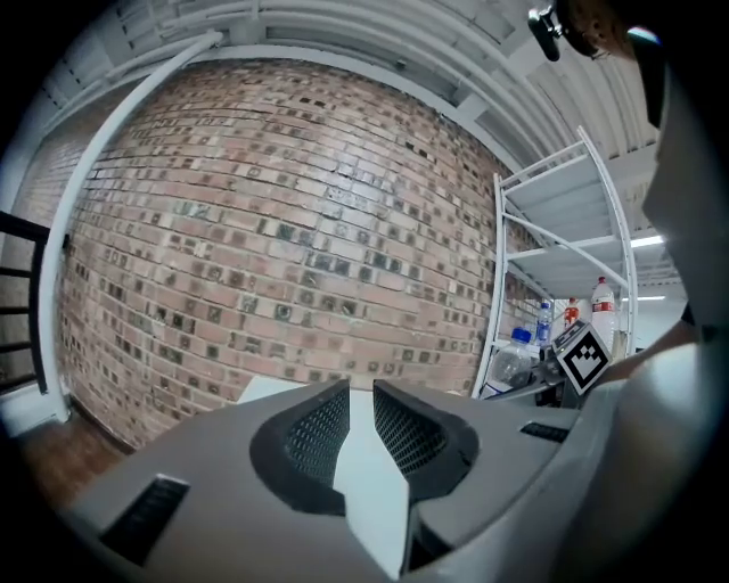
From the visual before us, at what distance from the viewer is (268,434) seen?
0.153 ft

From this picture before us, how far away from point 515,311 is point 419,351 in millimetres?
751

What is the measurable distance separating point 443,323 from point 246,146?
105.8cm

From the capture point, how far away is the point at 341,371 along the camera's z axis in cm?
54.0

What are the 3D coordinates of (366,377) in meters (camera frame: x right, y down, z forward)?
(0.006, 0.306, 0.564)

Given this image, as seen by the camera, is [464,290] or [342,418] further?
[464,290]

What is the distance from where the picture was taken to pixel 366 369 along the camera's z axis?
0.565 m

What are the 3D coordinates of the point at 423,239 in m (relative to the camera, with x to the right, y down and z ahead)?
(0.235, -0.202, 0.655)

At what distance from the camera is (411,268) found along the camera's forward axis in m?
0.633

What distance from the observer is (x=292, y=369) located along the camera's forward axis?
493 mm

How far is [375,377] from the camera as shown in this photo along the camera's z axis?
572 millimetres

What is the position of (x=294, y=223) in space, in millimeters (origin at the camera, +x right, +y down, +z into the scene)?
(-226, -215, 516)

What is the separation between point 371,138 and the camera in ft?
2.014

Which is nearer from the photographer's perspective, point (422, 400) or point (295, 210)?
point (422, 400)

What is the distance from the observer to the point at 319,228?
540mm

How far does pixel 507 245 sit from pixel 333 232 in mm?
1018

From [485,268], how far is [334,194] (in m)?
0.785

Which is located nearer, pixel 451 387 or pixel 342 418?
pixel 342 418

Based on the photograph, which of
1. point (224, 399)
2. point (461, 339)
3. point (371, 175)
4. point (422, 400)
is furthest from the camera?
point (461, 339)

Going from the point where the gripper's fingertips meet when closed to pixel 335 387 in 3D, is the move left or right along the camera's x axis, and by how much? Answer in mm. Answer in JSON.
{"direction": "left", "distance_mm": 26}

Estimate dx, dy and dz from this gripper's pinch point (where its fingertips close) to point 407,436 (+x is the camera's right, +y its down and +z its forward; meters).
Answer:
(0.013, 0.020, -0.041)

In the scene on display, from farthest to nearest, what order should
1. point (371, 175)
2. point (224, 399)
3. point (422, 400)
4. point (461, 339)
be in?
1. point (461, 339)
2. point (371, 175)
3. point (224, 399)
4. point (422, 400)

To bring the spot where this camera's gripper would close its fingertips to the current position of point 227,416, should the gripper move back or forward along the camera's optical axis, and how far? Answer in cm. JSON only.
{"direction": "back", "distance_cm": 5.9}

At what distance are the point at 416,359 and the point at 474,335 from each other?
1.120ft

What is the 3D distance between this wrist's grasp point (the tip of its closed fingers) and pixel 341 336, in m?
0.454

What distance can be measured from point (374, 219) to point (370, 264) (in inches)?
6.74

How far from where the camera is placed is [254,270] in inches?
18.70
